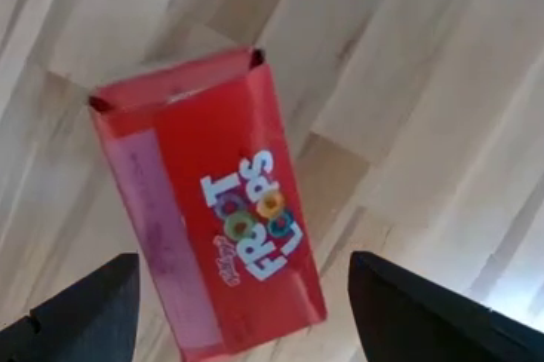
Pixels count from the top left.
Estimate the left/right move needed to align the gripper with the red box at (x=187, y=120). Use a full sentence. Measured sideways from the fingers, the position of the red box is 1.4 cm to the left.
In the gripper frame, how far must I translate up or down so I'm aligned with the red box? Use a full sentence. From the hand camera's perspective, the red box is offset from the gripper centerline by 3.4 cm up.
